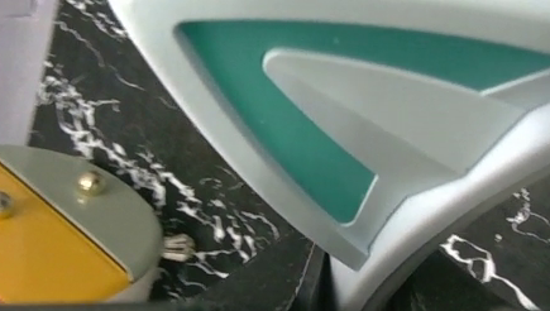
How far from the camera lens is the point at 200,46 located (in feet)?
0.239

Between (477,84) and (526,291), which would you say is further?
(526,291)

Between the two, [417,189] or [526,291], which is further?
[526,291]

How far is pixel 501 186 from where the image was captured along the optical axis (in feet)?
0.227

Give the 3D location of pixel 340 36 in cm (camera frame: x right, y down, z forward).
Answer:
(0.8, -1.5, 6.6)

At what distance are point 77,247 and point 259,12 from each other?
413 millimetres

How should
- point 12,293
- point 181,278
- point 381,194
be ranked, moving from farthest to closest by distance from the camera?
1. point 181,278
2. point 12,293
3. point 381,194

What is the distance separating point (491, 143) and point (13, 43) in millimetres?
642

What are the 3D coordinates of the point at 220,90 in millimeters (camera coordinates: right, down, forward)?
(-7, -9, 76)

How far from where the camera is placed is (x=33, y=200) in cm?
47.9

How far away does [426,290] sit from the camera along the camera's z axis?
0.083m

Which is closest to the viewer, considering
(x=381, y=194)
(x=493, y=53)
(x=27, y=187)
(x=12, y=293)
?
(x=493, y=53)

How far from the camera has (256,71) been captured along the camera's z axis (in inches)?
2.86

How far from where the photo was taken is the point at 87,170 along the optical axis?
21.50 inches

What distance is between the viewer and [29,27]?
0.621 metres

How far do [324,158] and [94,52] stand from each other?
0.540 m

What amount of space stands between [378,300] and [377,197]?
0.020m

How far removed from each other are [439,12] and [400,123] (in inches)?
0.71

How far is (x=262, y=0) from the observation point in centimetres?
6.2

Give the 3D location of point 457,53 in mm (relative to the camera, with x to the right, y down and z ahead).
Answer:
(22, -12, 62)

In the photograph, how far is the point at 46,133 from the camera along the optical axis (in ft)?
2.116

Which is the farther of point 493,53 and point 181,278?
point 181,278
